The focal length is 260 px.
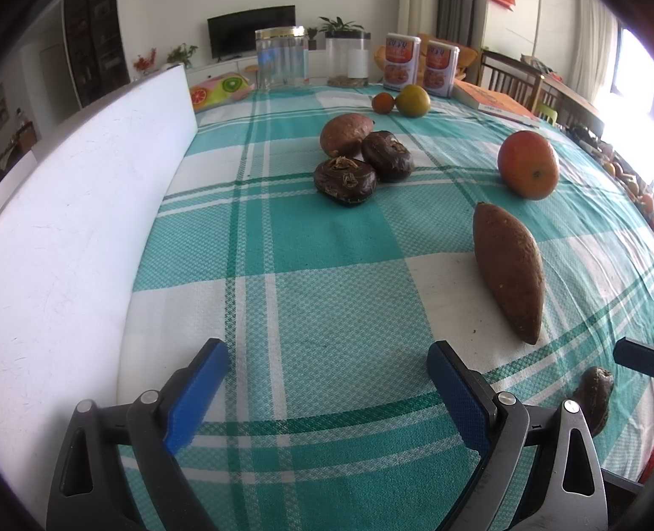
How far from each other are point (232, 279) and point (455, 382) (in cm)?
12.0

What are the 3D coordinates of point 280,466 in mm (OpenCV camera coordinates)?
(-19, 81, 81)

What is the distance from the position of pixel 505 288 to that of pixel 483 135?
296mm

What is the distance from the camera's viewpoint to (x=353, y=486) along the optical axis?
0.249 feet

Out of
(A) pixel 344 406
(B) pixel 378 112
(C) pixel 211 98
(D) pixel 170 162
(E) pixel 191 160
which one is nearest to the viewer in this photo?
(A) pixel 344 406

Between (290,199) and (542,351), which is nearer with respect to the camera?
(542,351)

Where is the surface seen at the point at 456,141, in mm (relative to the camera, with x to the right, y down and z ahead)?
(157, -151, 264)

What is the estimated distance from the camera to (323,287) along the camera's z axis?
0.135 metres

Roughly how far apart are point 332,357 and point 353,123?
0.183 m

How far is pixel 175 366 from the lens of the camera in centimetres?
10.6

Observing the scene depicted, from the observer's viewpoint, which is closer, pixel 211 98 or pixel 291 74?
pixel 211 98

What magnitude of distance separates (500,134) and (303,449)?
1.490ft

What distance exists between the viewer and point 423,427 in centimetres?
9.0

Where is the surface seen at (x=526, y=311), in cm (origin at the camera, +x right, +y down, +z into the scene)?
(10.3, 2.3, 10.5)

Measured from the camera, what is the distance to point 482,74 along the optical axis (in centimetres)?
150.8

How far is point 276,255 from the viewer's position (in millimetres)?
149

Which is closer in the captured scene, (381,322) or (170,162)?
(381,322)

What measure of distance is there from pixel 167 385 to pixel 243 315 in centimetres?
5.8

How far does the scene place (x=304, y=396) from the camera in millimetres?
101

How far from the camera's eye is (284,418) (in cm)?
9.5

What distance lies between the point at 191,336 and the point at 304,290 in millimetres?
64

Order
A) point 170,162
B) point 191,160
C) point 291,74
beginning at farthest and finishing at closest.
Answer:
1. point 291,74
2. point 191,160
3. point 170,162

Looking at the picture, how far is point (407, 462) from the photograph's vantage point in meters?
0.081
